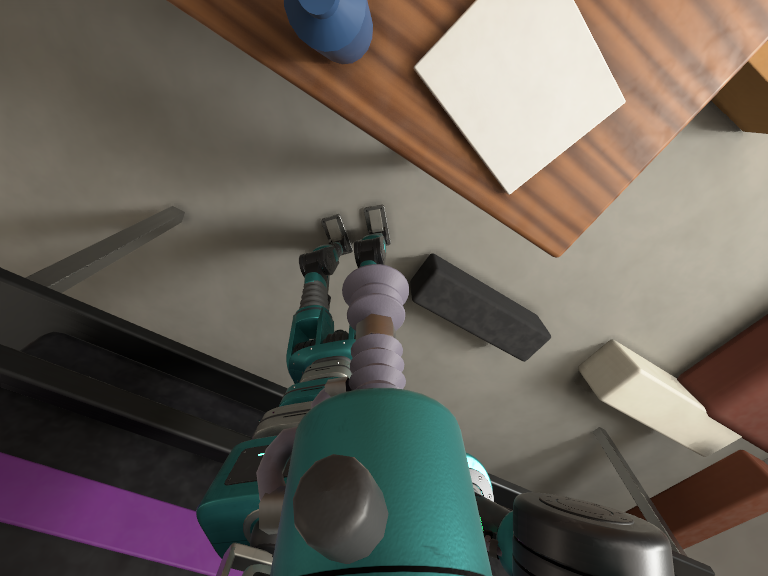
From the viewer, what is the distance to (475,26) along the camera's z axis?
493mm

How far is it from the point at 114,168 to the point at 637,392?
106.04 inches

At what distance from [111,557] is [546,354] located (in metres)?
1.939

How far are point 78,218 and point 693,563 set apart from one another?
3.241 meters

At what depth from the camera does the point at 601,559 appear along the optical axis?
7.41 inches

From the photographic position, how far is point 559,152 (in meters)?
0.575

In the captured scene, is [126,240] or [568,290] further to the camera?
[568,290]

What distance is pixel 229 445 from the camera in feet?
2.669

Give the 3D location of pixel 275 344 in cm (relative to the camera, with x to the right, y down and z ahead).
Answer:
(-62.2, 32.4, 191.6)

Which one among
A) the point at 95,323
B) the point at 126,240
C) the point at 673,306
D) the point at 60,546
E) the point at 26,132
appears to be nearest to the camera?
the point at 60,546

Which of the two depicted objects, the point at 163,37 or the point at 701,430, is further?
the point at 701,430

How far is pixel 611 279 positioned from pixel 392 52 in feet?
5.385

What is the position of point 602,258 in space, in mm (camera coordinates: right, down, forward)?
(1058, -143, 1617)

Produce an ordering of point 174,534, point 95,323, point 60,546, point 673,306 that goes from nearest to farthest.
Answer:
1. point 60,546
2. point 174,534
3. point 95,323
4. point 673,306

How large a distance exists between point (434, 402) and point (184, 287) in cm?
197.0

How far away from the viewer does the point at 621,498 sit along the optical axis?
2.611 meters

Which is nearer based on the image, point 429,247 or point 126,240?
point 126,240

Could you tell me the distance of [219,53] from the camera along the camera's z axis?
124.0cm

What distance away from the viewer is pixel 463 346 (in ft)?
6.228

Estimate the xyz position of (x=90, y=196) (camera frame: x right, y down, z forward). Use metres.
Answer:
(-1.329, -0.414, 1.513)

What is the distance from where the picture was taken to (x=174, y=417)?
2.607ft

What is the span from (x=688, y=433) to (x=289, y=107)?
261.9 centimetres

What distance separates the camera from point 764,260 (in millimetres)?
1608
